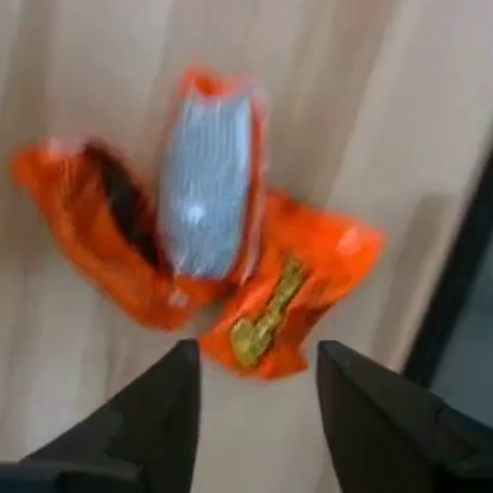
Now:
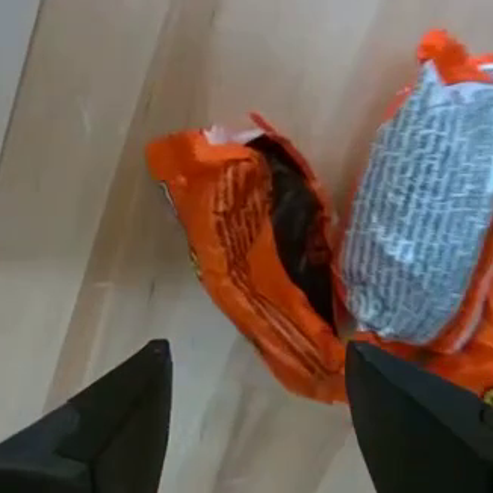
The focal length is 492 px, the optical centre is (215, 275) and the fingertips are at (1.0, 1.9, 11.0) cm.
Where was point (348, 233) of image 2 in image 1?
[160, 207]
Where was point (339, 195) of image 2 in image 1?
[153, 180]
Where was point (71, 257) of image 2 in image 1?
out of view
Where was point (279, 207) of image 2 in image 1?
[110, 194]
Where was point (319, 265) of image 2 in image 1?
[146, 231]
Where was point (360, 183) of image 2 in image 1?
[162, 173]
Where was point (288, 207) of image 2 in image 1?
[117, 193]
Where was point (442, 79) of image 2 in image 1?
[203, 95]
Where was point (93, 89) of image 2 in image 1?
out of view
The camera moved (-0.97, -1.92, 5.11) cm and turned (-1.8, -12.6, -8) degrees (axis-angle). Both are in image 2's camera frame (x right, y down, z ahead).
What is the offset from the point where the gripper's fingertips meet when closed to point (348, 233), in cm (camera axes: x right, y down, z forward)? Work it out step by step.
In image 1: (160, 207)
Lens distortion: small
Corrected for the turn = (160, 207) rotated by (1.8, 12.6, 8) degrees = (279, 192)
Disparity in x = 279 - 348 = -69 px
Pixels from centre = 279 - 215 = 64 px
Depth = (focal length * move right - pixels from centre * move ahead) / disparity = (492 * (-0.97) - 64 * 5.11) / (-69) = (-477.24 - 327.04) / (-69) = -804.28 / (-69) = 11.7 cm
Right of the camera = (x - centre x) * depth / focal length = (348 - 215) * 11.7 / 492 = 3.2 cm
Down from the camera = (y - centre y) * depth / focal length = (233 - 275) * 11.7 / 492 = -1.0 cm
From the fingertips = (right, down, depth) - fingertips = (3.2, -1.0, 11.7) - (1.0, 1.9, 11.0) = (2.2, -2.9, 0.7) cm
Between the fingers? no
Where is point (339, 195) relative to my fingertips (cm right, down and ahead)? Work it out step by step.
In image 1: (153, 180)
Lens distortion: small
Corrected for the turn = (153, 180) rotated by (1.8, 12.6, 8) degrees = (276, 164)
Disparity in x = 276 - 339 = -63 px
Pixels from centre = 276 - 215 = 61 px
Depth = (focal length * move right - pixels from centre * move ahead) / disparity = (492 * (-0.97) - 61 * 5.11) / (-63) = (-477.24 - 311.71) / (-63) = -788.95 / (-63) = 12.5 cm
Right of the camera = (x - centre x) * depth / focal length = (339 - 215) * 12.5 / 492 = 3.2 cm
Down from the camera = (y - centre y) * depth / focal length = (195 - 275) * 12.5 / 492 = -2.0 cm
From the fingertips = (right, down, depth) - fingertips = (3.2, -2.0, 12.5) - (1.0, 1.9, 11.0) = (2.2, -3.9, 1.5) cm
Between the fingers? no
